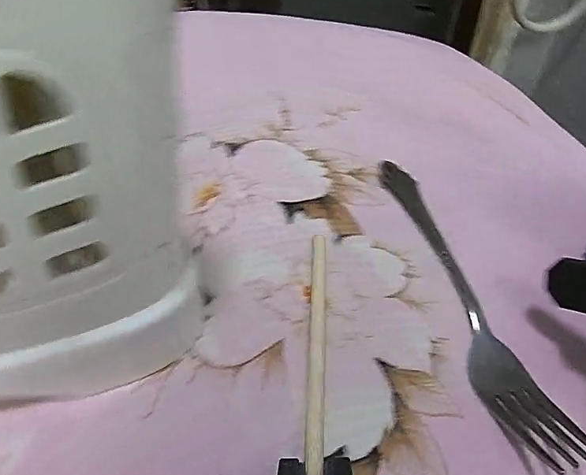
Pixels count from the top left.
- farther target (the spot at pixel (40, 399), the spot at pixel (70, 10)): The spot at pixel (40, 399).
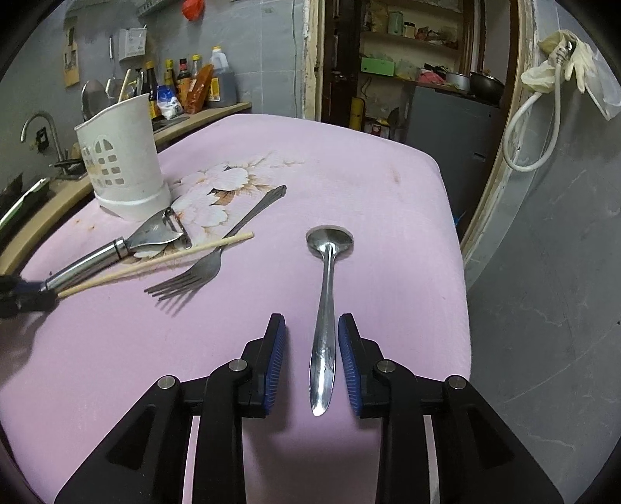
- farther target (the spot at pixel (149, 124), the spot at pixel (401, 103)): The spot at pixel (401, 103).
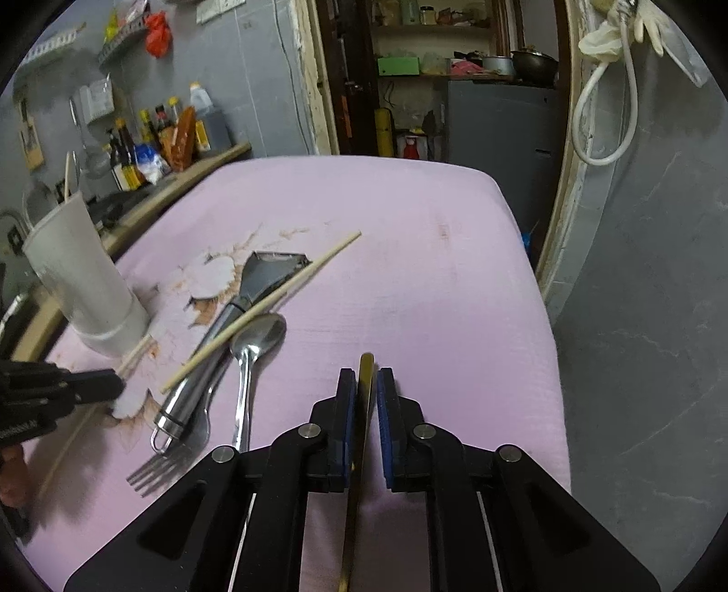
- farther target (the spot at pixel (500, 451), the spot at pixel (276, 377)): The spot at pixel (276, 377).
